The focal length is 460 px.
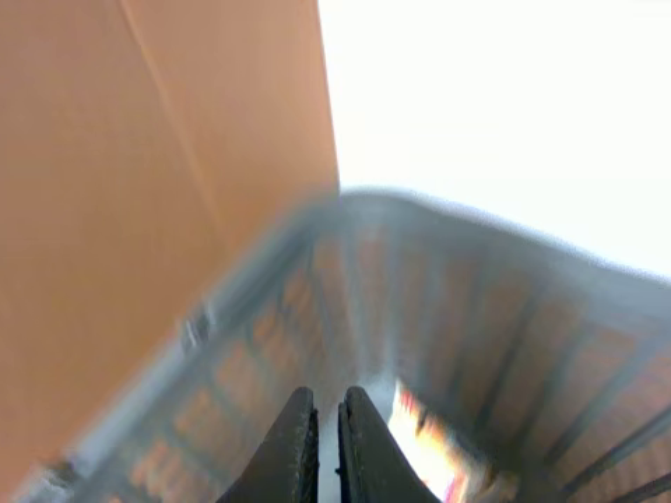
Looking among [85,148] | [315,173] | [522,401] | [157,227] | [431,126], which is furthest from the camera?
[315,173]

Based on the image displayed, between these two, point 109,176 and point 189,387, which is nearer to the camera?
point 189,387

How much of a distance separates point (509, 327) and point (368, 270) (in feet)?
0.379

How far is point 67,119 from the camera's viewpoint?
0.920ft

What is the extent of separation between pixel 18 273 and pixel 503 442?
42.6cm

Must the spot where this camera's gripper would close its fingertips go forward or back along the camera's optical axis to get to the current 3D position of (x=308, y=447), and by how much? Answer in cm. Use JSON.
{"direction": "back", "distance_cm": 2.3}

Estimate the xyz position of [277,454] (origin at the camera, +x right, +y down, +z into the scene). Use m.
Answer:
(-0.009, 0.030, 0.068)

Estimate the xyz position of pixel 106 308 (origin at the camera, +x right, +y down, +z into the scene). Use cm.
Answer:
(-17.7, 4.4, 34.5)

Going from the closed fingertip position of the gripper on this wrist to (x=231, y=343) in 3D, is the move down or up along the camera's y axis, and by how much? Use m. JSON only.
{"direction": "down", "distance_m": 0.023}

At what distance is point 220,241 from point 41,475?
0.831ft

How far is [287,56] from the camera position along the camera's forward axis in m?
0.436

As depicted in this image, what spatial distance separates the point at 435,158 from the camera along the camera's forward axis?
0.497 m

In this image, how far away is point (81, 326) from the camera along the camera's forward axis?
333 millimetres

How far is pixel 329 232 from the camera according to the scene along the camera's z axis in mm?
333

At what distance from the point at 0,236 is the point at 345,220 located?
0.222 meters

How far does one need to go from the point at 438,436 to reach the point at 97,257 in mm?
343

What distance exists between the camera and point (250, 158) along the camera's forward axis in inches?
17.00

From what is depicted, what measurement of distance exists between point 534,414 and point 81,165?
1.351 ft

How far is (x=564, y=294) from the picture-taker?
289 mm

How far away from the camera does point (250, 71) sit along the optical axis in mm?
400

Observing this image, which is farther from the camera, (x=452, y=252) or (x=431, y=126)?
(x=431, y=126)

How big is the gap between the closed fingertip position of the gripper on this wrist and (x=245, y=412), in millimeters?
246

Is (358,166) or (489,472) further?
(358,166)

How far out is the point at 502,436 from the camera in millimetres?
434

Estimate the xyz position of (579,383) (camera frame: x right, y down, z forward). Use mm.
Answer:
(181, 98, 340)

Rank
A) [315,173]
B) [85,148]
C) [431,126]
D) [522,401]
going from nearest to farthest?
[85,148]
[522,401]
[431,126]
[315,173]

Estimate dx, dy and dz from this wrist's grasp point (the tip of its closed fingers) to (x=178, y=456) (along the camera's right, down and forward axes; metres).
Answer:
(-0.092, 0.090, 0.175)
